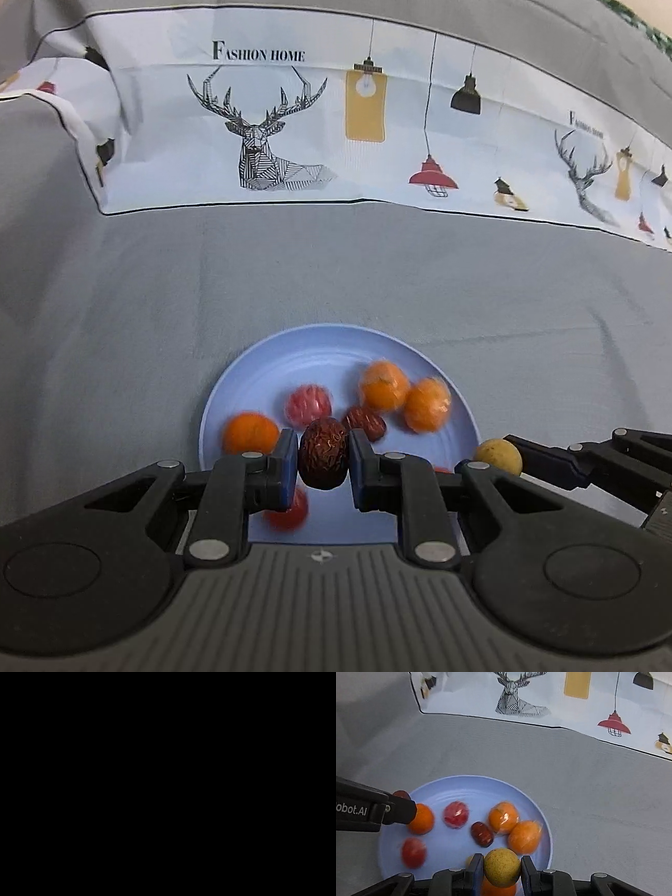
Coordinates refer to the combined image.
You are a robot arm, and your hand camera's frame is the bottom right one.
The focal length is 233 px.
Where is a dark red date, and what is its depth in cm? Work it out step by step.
Position in the image: (481, 834)
Edge pixels: (472, 824), (490, 844)
Size in pixels = sqrt((490 - 472)^2 + (844 - 824)^2) = 27 px
Physical size ≈ 3.3 cm
Depth = focal length * physical size / size in pixels = 233 * 3.3 / 27 = 28.5 cm
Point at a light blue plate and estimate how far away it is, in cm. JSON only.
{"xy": [450, 790], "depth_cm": 31.6}
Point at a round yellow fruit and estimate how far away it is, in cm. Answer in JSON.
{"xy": [501, 867], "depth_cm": 12.7}
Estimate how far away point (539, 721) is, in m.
0.469
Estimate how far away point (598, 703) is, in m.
0.483
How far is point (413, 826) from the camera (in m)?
0.268
